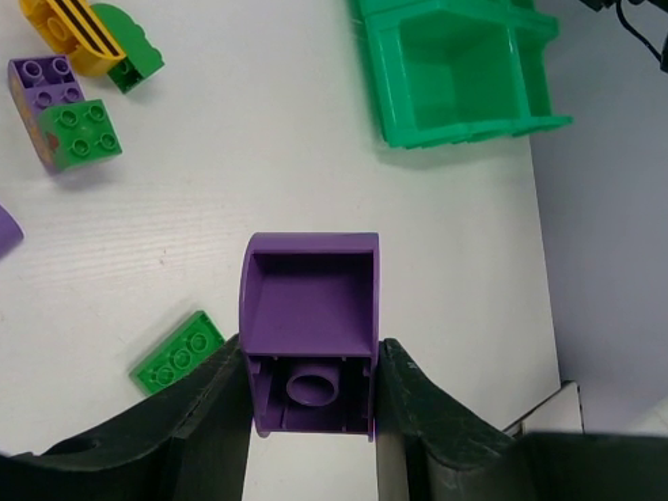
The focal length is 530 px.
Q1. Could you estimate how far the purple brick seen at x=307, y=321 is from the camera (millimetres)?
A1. about 126 mm

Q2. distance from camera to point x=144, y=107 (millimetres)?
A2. about 355 mm

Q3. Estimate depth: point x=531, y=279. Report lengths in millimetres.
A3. about 729 mm

